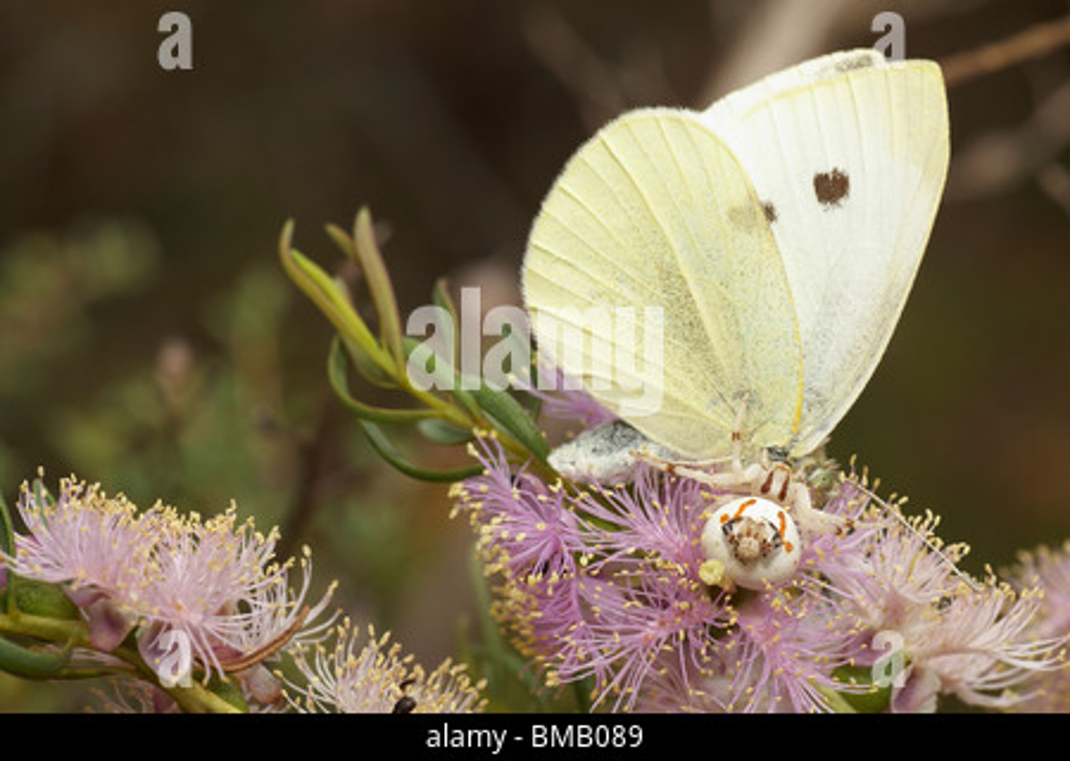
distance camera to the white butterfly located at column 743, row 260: 15cm.
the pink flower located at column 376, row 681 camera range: 13cm.
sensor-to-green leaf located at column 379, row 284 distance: 14cm.
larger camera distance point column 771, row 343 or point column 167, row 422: Point column 167, row 422.
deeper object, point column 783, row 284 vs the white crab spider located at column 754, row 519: Point column 783, row 284.
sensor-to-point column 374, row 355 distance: 14cm.
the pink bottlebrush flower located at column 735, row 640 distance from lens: 13cm.
